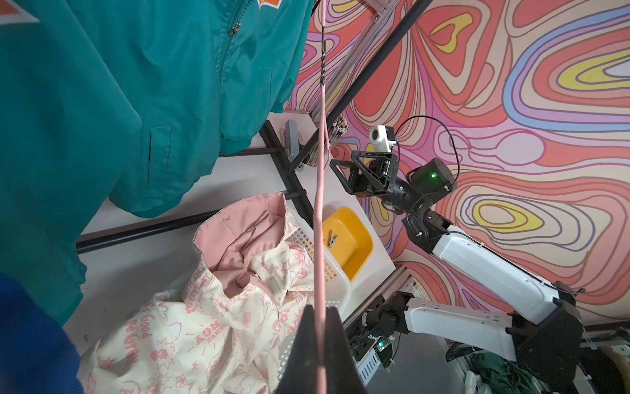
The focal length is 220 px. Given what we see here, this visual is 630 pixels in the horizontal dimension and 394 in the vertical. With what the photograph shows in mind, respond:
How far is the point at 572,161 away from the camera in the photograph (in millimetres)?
520

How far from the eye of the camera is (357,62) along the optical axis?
866 millimetres

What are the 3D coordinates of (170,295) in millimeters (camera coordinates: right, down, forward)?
(-204, 134, 309)

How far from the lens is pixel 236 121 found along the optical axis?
0.419m

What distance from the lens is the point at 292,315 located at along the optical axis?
17.39 inches

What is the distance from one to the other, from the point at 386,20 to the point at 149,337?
0.986 meters

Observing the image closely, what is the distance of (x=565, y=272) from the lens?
1.839 feet

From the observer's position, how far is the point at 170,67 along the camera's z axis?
7.54 inches

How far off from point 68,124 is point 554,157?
0.841 meters

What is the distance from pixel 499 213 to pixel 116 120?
823 millimetres

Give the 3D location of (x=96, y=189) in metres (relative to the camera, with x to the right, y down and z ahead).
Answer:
(-0.196, -0.004, 0.197)

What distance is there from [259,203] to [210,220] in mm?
105

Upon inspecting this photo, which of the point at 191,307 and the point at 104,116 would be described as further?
the point at 191,307

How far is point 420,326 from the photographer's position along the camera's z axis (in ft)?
1.641

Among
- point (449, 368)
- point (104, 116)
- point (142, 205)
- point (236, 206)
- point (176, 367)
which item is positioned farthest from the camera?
point (449, 368)

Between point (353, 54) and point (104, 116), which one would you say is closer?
point (104, 116)

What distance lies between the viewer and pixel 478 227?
66.9cm

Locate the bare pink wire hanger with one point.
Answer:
(317, 218)
